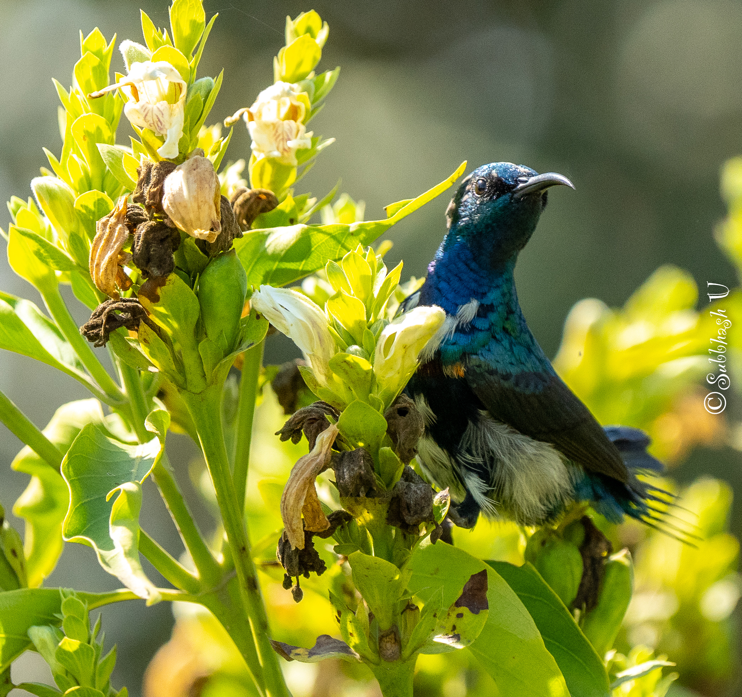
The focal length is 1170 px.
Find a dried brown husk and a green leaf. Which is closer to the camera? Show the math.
Dried brown husk: at (305, 491), depth ≈ 20.0 cm
Green leaf: at (315, 243), depth ≈ 22.6 cm
Comparison: 20.0 < 22.6
Closer: dried brown husk
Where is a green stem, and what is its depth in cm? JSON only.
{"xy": [246, 418], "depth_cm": 23.6}
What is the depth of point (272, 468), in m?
0.330
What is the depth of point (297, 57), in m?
0.247
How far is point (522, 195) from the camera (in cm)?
34.5
